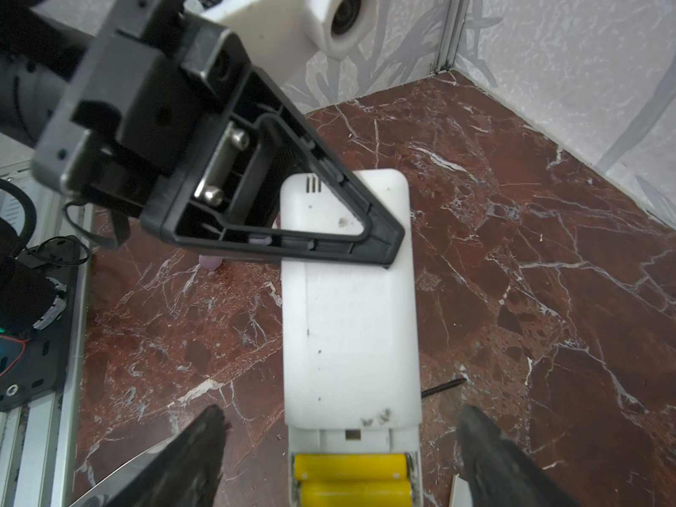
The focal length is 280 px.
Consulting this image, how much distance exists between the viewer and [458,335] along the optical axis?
0.303 m

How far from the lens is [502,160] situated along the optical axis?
0.450 m

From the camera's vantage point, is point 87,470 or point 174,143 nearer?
point 174,143

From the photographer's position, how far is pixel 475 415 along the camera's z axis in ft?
0.275

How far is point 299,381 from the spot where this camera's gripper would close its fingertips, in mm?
21

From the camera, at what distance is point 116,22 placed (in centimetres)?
8.0

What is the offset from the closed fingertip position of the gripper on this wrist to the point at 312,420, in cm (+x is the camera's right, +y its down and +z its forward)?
(-0.9, 0.7, 1.2)

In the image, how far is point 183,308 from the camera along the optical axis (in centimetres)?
33.4

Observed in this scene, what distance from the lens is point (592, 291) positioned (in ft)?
1.063

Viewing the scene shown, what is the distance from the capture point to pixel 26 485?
24.6 cm

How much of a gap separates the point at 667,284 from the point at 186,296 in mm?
556

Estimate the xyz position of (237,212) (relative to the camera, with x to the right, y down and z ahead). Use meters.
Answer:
(-0.037, -0.014, 0.105)

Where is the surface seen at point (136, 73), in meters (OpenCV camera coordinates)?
(-0.055, -0.046, 0.078)

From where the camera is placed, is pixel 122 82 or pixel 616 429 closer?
pixel 122 82

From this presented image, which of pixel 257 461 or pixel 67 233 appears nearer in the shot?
pixel 257 461

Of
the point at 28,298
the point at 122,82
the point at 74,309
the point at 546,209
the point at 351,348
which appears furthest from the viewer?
the point at 546,209

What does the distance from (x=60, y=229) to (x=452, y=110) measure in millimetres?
656

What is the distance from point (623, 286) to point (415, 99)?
42.7 centimetres

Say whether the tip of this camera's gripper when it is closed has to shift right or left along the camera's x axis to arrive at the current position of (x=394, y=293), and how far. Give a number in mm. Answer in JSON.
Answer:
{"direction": "right", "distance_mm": 23}

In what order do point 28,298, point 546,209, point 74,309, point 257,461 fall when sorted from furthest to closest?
point 546,209 > point 74,309 > point 28,298 > point 257,461

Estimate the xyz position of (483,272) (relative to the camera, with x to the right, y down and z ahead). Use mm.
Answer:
(174, 22, 343)

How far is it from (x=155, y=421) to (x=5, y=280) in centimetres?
19.4

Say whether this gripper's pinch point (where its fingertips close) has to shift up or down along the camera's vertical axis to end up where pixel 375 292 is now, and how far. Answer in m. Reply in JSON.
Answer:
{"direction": "up", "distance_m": 0.037}

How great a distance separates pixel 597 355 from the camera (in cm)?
28.7

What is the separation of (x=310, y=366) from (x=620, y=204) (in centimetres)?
49.8

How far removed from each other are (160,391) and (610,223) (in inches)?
22.32

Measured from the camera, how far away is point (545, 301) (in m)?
0.320
